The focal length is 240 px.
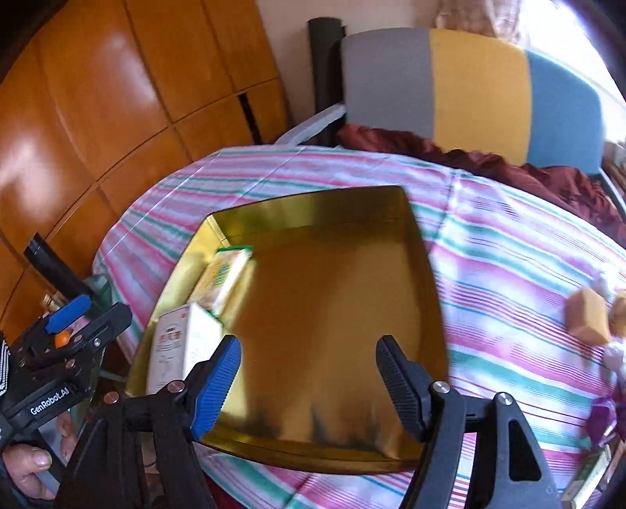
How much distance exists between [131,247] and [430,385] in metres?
0.60

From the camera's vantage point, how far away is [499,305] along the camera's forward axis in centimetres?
18.7

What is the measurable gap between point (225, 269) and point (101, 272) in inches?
17.34

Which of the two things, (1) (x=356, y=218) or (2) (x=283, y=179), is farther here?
(2) (x=283, y=179)

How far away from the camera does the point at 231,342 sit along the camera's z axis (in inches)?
4.08

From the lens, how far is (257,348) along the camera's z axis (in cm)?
22.9

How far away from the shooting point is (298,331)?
231 mm

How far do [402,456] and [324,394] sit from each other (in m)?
0.09

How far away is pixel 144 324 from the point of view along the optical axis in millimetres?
286

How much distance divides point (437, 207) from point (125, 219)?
83.8 cm

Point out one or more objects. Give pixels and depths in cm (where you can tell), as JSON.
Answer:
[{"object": "gold tray", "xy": [313, 204], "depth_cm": 29.8}, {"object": "tan block", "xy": [589, 317]}]

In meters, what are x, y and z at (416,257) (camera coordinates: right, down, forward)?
(0.110, -0.016, 0.226)

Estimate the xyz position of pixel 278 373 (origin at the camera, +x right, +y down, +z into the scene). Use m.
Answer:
(-0.027, 0.092, 0.207)

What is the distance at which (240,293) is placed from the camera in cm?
28.1

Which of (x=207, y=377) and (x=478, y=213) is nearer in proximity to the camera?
(x=207, y=377)

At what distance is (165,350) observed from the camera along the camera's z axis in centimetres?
18.2

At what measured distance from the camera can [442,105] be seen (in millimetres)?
606
